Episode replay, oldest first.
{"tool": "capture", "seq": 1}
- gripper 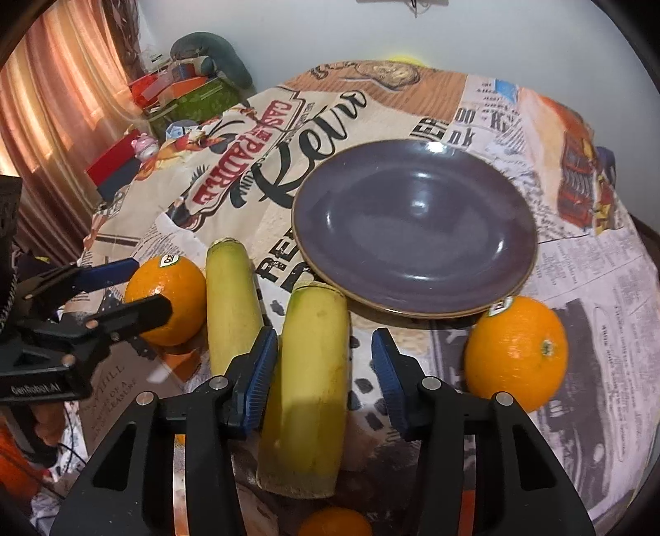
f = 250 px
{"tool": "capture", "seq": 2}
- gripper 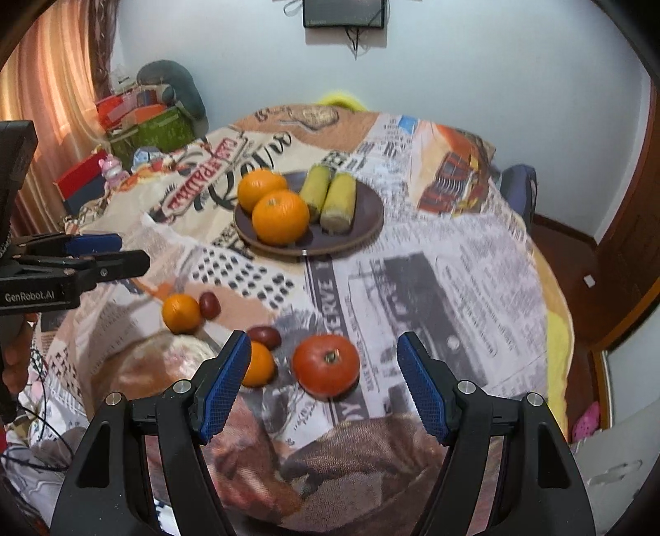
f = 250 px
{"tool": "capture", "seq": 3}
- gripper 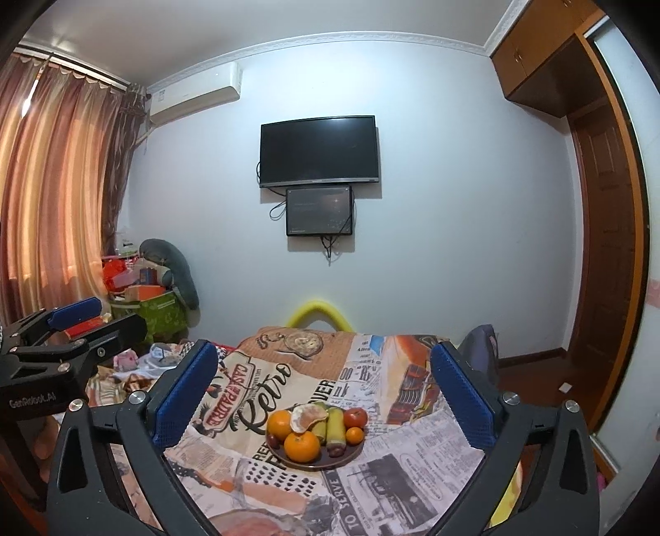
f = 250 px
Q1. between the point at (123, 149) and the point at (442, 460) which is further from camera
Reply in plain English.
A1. Of the point at (123, 149) and the point at (442, 460), the one with the larger depth is the point at (123, 149).

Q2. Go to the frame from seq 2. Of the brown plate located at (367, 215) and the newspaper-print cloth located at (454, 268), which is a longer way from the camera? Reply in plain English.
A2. Between the brown plate located at (367, 215) and the newspaper-print cloth located at (454, 268), the more distant from the lens is the brown plate.

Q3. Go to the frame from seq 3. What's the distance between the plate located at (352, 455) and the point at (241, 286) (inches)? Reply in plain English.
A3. As the crow flies, the plate located at (352, 455) to the point at (241, 286) is 57.1 inches.

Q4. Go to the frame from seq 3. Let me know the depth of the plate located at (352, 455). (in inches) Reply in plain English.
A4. The distance from the camera to the plate located at (352, 455) comes out to 14.6 inches.

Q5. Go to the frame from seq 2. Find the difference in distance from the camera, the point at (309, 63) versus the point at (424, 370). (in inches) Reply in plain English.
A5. The extra depth of the point at (309, 63) over the point at (424, 370) is 36.5 inches.

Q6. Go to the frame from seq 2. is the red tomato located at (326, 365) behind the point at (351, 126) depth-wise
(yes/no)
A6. No

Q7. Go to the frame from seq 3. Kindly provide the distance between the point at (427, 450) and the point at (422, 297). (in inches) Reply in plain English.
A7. Straight-line distance, the point at (427, 450) to the point at (422, 297): 48.5 inches.

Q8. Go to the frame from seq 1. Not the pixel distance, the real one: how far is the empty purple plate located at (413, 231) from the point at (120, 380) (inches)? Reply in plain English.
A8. distance from the empty purple plate located at (413, 231) to the point at (120, 380) is roughly 9.9 inches

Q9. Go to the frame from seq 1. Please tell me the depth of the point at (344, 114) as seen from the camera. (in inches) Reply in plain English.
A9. In camera coordinates, the point at (344, 114) has a depth of 11.9 inches.

